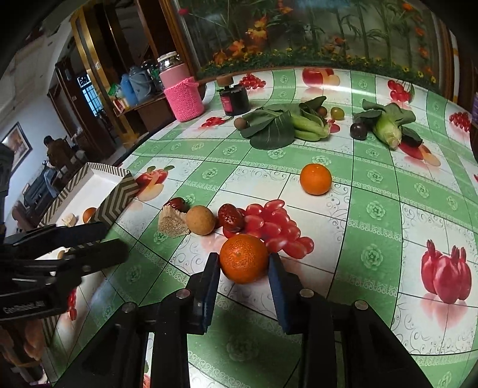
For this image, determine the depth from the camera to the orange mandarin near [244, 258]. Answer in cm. 10.6 centimetres
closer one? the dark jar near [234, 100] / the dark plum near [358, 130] The dark plum
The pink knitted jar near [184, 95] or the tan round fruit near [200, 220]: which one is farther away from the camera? The pink knitted jar
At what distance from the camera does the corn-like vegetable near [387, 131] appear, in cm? 17.5 centimetres
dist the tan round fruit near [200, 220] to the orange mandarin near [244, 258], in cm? 6.4 centimetres
